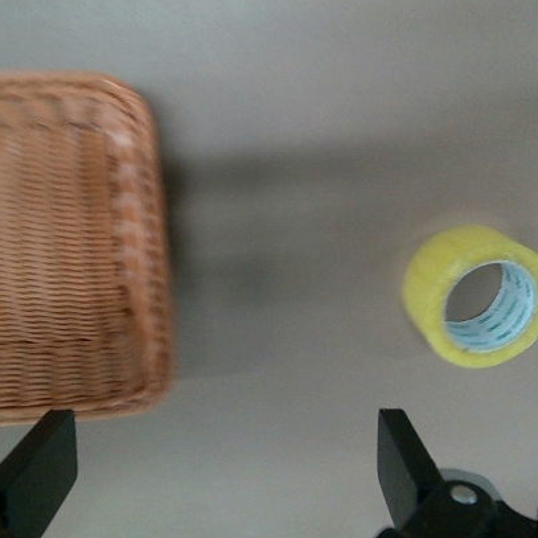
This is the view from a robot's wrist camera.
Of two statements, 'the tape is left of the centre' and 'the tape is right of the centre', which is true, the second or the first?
the second
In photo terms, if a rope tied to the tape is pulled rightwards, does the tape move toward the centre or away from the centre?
away from the centre
